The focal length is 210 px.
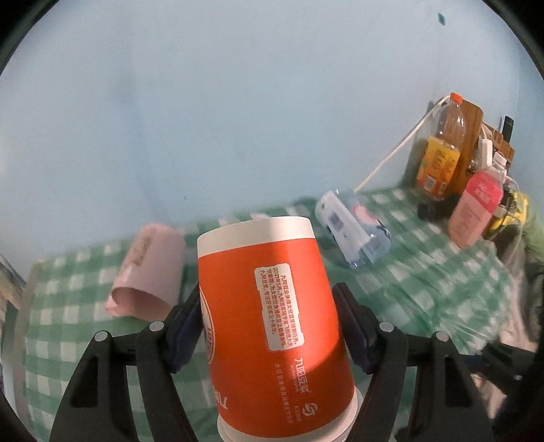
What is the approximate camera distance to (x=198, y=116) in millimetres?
226

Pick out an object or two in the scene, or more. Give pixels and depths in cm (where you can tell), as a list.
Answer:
- pink carton [474, 207]
- orange drink bottle [440, 150]: 31.0 cm
- white cable [403, 142]
- pink cup [150, 272]: 17.4 cm
- orange paper cup [272, 323]: 7.0 cm

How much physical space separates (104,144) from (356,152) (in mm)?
406

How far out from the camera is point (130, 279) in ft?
0.520

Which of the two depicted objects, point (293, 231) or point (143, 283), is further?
point (143, 283)

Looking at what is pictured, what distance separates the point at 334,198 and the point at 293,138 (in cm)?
10.8

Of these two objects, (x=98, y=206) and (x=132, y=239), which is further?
(x=132, y=239)

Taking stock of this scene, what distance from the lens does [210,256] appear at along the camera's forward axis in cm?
8.3

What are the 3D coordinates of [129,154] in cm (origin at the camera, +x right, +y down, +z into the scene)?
(-19.0, -10.0, 22.1)

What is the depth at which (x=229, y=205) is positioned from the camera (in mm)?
332

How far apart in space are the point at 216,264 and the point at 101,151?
266mm

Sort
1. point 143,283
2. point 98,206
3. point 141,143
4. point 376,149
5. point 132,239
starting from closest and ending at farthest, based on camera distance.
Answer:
point 143,283, point 141,143, point 98,206, point 132,239, point 376,149

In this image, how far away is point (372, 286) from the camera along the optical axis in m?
0.245

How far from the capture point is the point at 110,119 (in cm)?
17.8

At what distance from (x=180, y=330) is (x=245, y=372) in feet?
0.101

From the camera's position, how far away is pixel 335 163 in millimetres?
346

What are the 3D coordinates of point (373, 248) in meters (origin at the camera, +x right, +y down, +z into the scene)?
(0.143, 0.027, 0.266)

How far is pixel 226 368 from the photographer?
0.068 m
